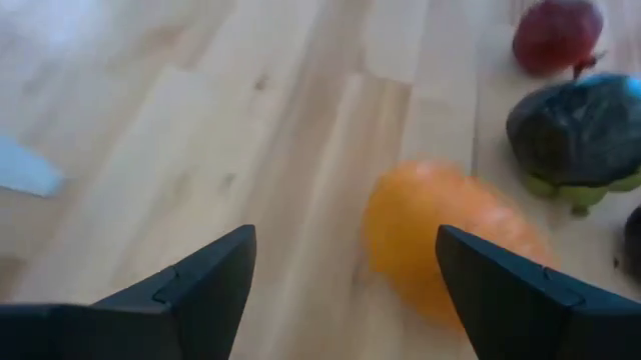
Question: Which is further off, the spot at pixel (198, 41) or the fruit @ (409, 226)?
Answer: The spot at pixel (198, 41) is further.

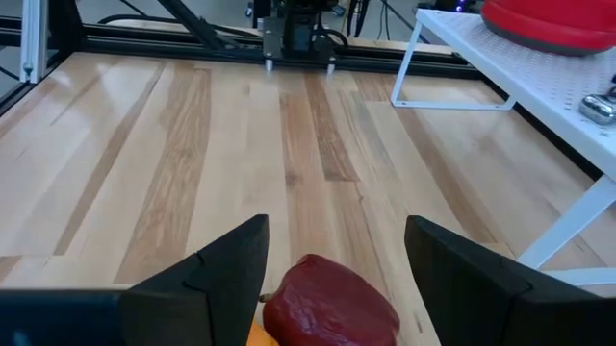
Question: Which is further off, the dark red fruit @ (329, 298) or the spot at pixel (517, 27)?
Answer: The spot at pixel (517, 27) is further.

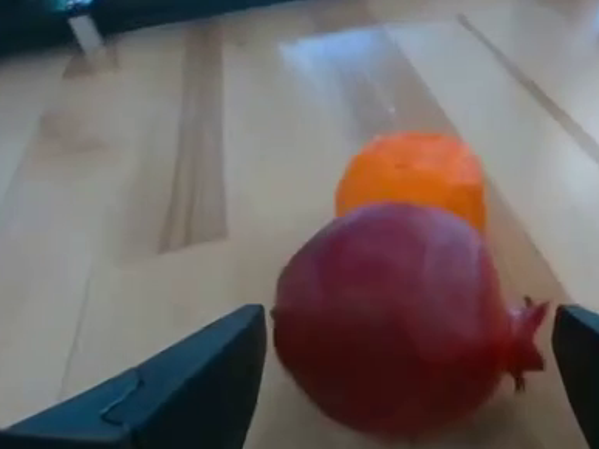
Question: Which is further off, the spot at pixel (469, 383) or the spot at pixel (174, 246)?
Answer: The spot at pixel (174, 246) is further.

